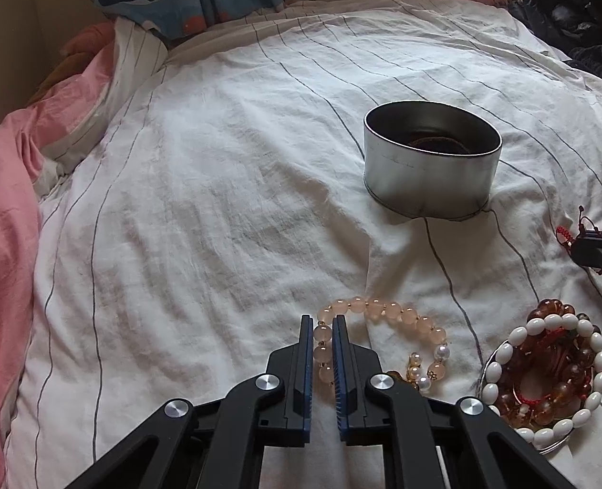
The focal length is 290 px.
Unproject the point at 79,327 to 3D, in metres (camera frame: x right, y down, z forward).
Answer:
(-0.153, 0.055, 0.153)

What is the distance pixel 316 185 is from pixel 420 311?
96mm

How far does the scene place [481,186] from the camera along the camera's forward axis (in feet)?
0.510

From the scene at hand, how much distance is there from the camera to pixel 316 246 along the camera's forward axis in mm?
162

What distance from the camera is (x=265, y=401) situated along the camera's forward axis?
0.071 metres

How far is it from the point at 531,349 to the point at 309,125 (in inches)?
9.45

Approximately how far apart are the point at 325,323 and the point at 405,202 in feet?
0.300

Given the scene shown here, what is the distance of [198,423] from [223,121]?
0.289 meters

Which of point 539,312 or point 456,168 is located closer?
point 539,312

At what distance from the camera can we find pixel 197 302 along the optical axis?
154 mm

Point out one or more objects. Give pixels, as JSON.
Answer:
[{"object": "pink bead bracelet", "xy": [396, 317]}]

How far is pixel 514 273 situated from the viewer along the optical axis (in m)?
0.136

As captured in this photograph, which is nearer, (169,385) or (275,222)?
(169,385)

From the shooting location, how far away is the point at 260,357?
0.425 ft

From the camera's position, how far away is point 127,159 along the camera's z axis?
29.3 cm

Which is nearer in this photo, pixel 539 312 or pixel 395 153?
pixel 539 312

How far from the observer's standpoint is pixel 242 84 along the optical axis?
1.262 ft

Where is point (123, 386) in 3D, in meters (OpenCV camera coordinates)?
(-0.101, 0.078, 0.129)
